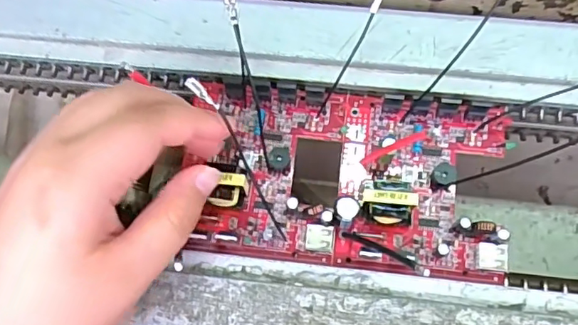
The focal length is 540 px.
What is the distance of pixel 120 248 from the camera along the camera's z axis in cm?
20.0

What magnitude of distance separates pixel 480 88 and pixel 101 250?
8.16 inches

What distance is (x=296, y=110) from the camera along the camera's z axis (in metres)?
0.298

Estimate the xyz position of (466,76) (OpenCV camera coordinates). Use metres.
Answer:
(0.095, -0.046, 0.288)

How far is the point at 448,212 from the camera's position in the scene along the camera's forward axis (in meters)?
0.277

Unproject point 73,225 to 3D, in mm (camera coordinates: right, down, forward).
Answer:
(-76, 22, 190)

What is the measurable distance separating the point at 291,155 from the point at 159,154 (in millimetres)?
92

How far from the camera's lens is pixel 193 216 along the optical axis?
22.2 cm

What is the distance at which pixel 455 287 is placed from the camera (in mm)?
259

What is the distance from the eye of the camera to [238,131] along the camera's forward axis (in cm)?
29.6

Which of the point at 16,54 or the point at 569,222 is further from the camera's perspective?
the point at 569,222

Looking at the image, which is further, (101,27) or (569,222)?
(569,222)

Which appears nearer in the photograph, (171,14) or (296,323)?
(296,323)

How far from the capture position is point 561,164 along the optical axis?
38.6 centimetres

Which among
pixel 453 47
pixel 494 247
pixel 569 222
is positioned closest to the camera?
pixel 494 247

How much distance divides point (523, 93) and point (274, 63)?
0.135 metres

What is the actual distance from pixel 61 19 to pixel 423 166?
8.54 inches

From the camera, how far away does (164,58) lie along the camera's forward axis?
0.995 feet

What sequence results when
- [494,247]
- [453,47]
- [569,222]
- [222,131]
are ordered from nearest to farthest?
[222,131]
[494,247]
[453,47]
[569,222]

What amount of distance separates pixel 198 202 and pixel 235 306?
62 millimetres

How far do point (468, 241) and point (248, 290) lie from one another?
4.44 inches

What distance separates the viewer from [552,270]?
363mm

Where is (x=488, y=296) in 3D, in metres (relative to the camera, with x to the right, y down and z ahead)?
(0.095, 0.064, 0.257)
